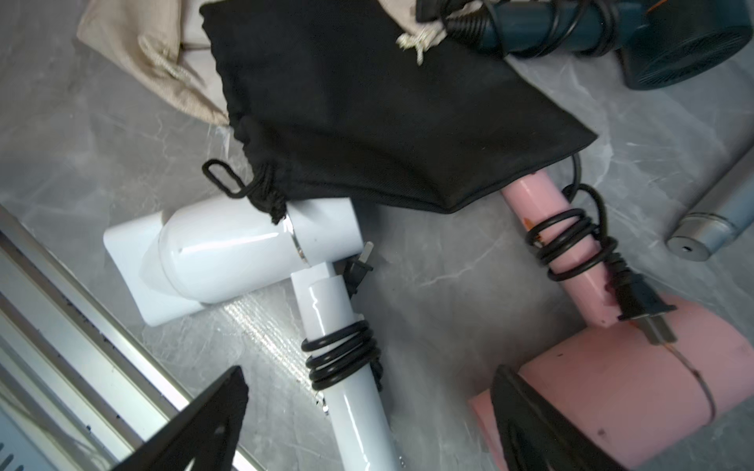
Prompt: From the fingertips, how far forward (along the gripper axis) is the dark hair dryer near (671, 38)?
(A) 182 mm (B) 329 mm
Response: (A)

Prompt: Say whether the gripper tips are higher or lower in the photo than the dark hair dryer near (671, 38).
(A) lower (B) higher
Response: (A)

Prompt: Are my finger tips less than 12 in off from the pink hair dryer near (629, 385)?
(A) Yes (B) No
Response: (A)

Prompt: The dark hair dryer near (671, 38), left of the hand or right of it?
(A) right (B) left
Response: (A)

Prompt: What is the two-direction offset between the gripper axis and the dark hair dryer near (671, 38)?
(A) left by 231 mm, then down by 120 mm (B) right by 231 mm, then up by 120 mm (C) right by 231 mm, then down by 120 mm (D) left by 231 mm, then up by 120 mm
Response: (B)

